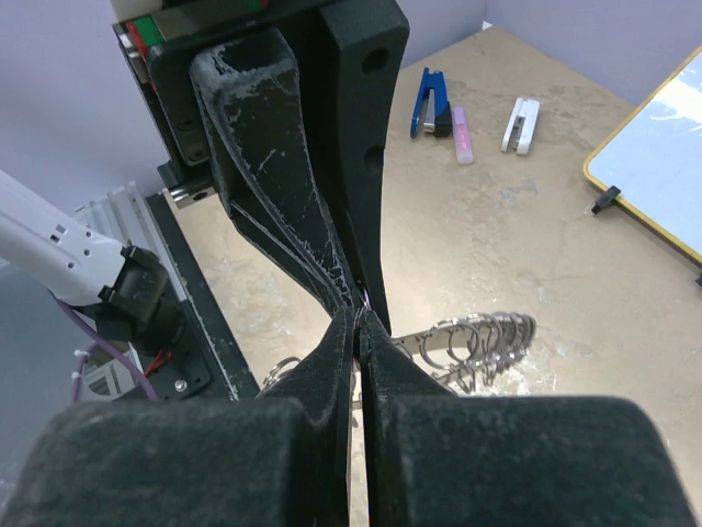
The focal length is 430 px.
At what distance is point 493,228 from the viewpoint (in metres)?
0.588

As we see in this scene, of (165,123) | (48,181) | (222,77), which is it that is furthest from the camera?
(48,181)

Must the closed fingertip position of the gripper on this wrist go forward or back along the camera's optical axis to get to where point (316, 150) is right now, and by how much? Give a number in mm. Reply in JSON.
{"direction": "back", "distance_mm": 19}

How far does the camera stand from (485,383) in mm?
468

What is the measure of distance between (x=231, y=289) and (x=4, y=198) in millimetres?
286

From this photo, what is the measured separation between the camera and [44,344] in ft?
1.866

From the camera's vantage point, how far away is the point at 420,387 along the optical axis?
3.22 inches

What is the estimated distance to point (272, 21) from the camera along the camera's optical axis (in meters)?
0.096

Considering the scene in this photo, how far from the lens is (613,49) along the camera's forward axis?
672 mm

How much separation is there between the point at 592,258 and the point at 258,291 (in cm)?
43.6

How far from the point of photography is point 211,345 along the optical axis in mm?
546

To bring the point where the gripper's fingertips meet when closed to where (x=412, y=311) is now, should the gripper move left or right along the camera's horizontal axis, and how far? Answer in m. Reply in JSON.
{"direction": "right", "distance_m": 0.069}

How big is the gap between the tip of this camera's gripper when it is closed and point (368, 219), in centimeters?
3.3

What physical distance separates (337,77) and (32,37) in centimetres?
59.3

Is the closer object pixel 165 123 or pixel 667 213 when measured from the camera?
pixel 165 123

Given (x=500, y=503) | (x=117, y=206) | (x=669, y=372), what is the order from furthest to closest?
(x=117, y=206) > (x=669, y=372) > (x=500, y=503)

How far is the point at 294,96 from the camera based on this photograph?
4.02 inches

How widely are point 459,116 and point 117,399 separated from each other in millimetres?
729

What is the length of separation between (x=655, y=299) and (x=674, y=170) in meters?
0.163

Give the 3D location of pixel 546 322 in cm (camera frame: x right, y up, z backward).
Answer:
(22.3, -6.2, -50.6)

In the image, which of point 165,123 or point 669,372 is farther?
point 669,372

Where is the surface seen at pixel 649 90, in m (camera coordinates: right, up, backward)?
(0.448, 0.274, -0.653)

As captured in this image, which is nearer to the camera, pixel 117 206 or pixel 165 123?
pixel 165 123

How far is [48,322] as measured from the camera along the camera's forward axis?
58.7 cm

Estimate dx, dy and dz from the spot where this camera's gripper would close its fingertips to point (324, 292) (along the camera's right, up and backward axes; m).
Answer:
(-0.012, 0.007, -0.013)

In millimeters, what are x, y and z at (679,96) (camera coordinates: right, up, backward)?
(403, 217, -534)

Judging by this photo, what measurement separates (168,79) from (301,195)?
4.6 centimetres
